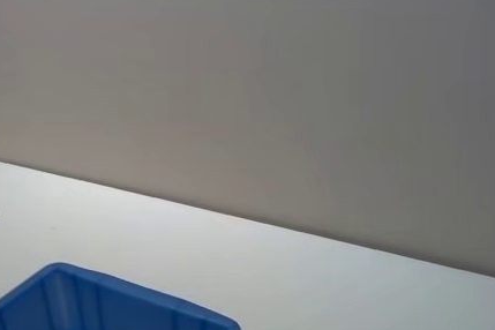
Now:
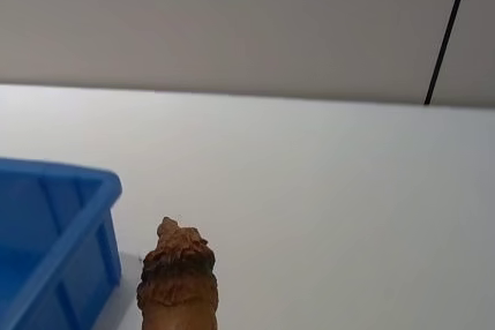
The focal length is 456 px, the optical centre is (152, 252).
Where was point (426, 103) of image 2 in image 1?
out of view
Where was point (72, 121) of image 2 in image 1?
[185, 239]
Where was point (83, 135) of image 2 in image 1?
[195, 255]
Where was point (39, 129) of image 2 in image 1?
[157, 242]
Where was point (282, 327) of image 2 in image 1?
out of view
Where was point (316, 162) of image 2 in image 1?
[409, 326]
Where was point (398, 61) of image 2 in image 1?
out of view
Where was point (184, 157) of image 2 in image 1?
[284, 296]
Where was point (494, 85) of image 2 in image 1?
out of view
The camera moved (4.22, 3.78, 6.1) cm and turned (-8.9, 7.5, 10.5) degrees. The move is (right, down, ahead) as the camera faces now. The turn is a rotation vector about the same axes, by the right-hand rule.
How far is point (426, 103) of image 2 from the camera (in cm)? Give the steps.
Same point in image 1: out of view, so can't triangulate
Estimated depth ≈ 42.7 cm
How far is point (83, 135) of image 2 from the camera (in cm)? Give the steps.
Same point in image 1: (195, 255)
Lens distortion: small
Without the rotation = (195, 255) rotated by (8.9, -7.5, -10.5) degrees = (129, 182)
Disparity in y = 182 − 135 = 47 px
Pixels from centre = 182 − 252 = -70 px
Depth = (focal length × move down − pixels from centre × move ahead) ÷ disparity = (456 × 3.78 − (-70) × 6.1) ÷ 47 = (1723.68 − (-427)) ÷ 47 = 2150.68 ÷ 47 = 45.8 cm
